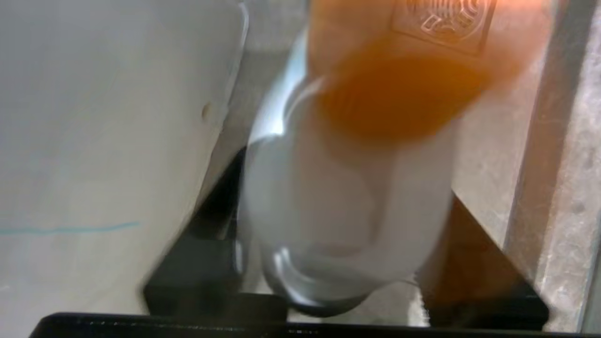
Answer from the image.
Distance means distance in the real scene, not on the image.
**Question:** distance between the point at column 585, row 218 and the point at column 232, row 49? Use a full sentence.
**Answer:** The direct distance between the point at column 585, row 218 and the point at column 232, row 49 works out to 0.359 m.

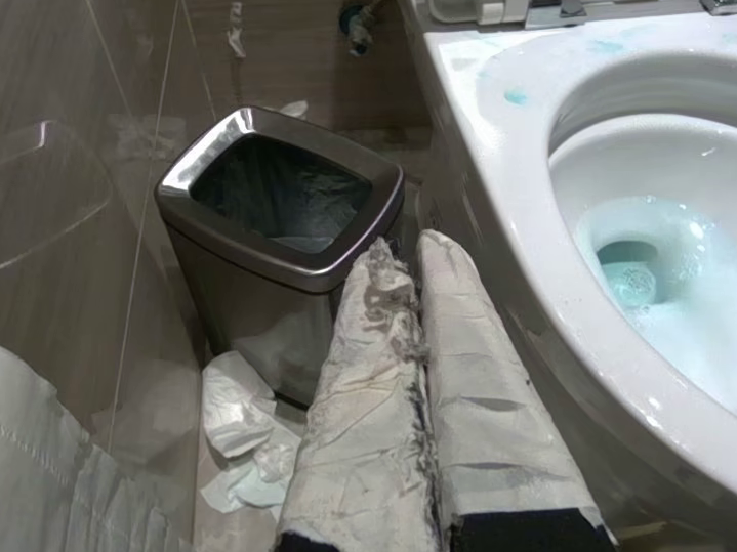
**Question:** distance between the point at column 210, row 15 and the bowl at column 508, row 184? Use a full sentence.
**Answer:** The direct distance between the point at column 210, row 15 and the bowl at column 508, row 184 works out to 0.681 m.

